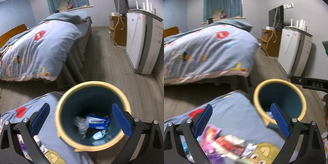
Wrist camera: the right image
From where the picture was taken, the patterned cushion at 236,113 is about 11.3 inches away.
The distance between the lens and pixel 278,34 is 41.6 inches.
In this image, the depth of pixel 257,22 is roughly 86.5 inches.
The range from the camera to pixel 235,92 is 14.6 inches.
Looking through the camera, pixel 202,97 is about 24.3 inches away.
